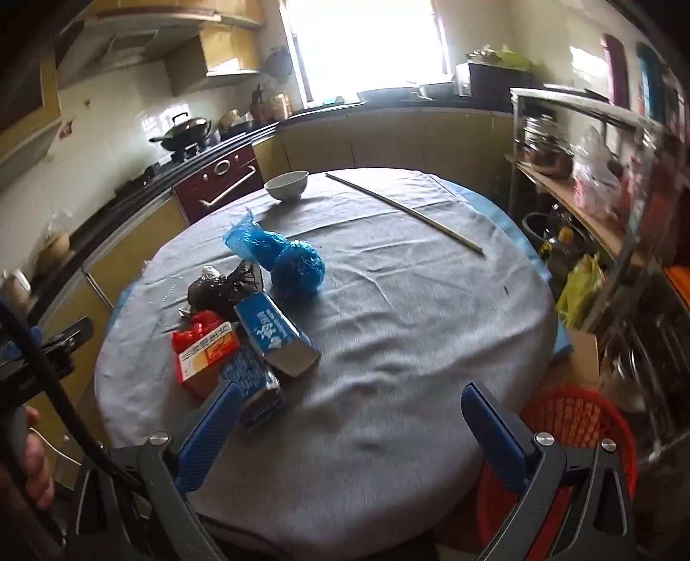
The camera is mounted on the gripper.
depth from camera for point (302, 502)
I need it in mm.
176 mm
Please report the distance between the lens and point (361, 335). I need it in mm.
294 mm
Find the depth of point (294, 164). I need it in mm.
1515 mm
